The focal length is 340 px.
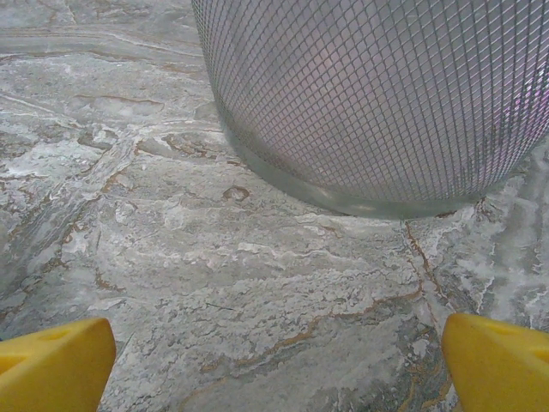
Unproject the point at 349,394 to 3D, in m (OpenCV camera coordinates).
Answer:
(0.030, 0.075, 0.133)

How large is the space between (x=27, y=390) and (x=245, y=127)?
147 millimetres

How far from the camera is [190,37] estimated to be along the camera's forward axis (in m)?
0.30

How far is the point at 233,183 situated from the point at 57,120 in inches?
5.42

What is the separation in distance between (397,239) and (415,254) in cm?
1.2

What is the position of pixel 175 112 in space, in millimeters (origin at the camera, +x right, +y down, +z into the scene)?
(-71, -66, 237)

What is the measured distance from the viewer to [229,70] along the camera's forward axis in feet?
0.55

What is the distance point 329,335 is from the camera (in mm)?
147

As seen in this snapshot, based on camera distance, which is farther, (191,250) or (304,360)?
(191,250)

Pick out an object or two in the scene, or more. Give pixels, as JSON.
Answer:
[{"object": "bin", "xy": [377, 95]}]

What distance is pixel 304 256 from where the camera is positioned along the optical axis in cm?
17.0

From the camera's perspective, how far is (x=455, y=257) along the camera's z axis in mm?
172

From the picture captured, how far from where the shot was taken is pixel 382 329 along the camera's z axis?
5.87 inches

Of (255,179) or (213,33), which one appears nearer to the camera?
(213,33)

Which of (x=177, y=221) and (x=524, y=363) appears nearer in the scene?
(x=524, y=363)

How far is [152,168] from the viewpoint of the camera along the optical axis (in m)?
0.20

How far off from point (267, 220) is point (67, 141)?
14.5 centimetres

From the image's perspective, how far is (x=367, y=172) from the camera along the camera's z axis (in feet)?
0.53
